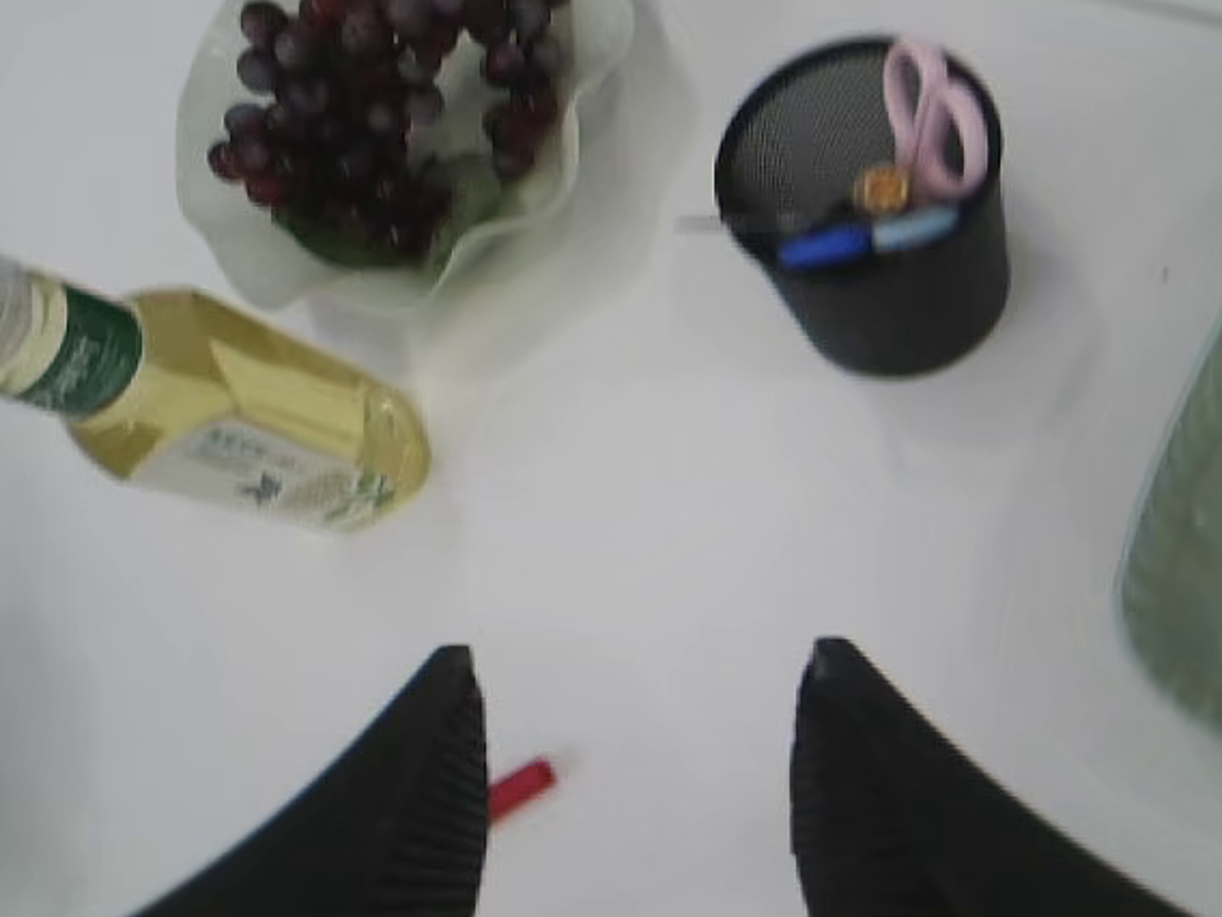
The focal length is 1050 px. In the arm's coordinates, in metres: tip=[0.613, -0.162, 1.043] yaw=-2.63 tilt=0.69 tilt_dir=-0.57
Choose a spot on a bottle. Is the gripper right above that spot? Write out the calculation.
Bottle: pixel (177, 392)
Spot straight below the gripper: (895, 646)
Error right in the picture ≈ -0.204 m
Error up in the picture ≈ 0.081 m
Picture right, in the arm's axes = (cos(yaw), sin(yaw)) = (cos(-2.63), sin(-2.63)) = (-0.872, -0.490)
Picture up, in the arm's axes = (-sin(yaw), cos(yaw)) = (0.490, -0.872)
Move = error right · picture right + error up · picture up = -0.204 · (-0.872, -0.490) + 0.081 · (0.490, -0.872) = (0.218, 0.029) m
Target = tip + move = (0.613, -0.162) + (0.218, 0.029) = (0.831, -0.133) m
Distance to move = √(0.218² + 0.029²) = 0.220 m
Lined up (within 0.02 m)? 0.220 ≥ 0.02, so no
